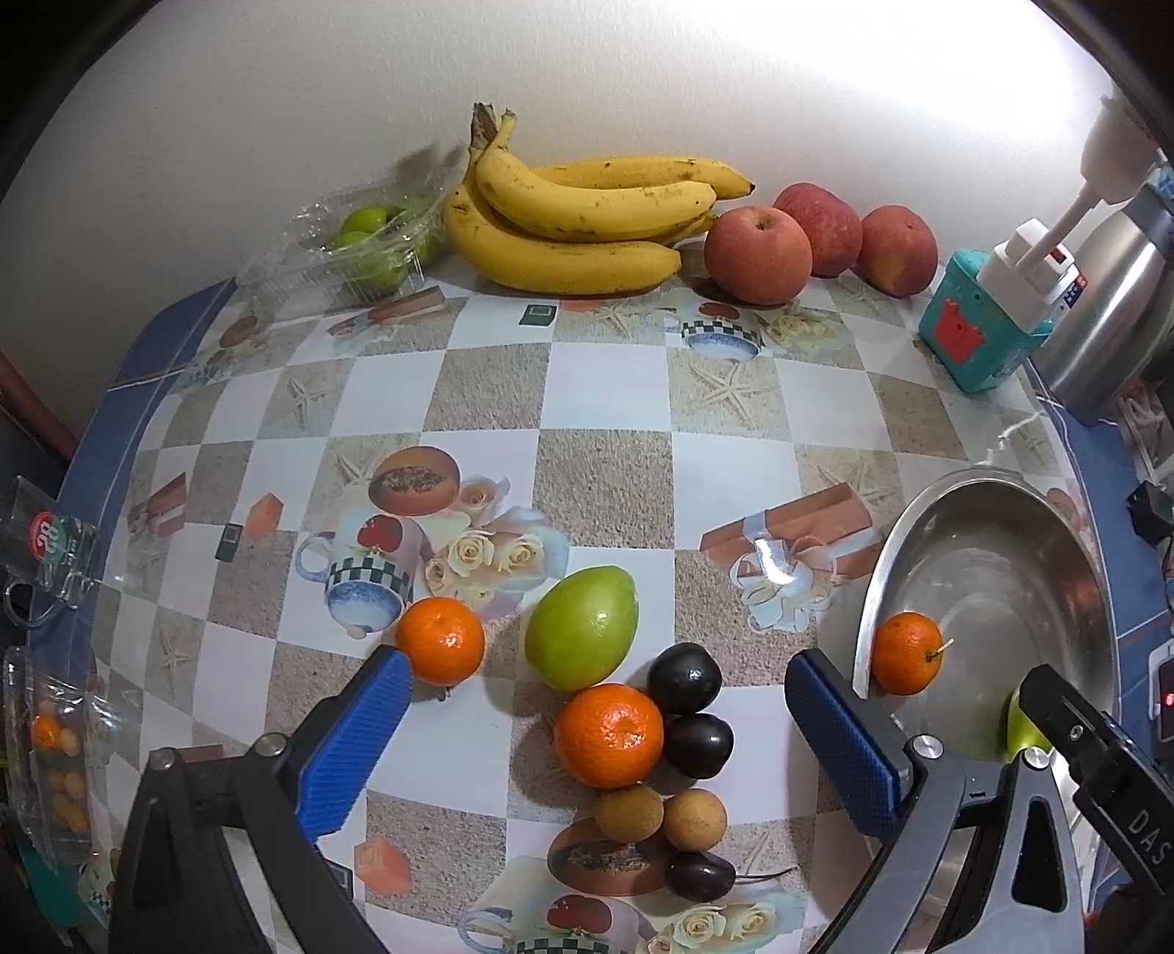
(1) 2 centimetres wide hole, the green apple at 580,630 pass or not
a. Yes
b. No
Solution: b. No
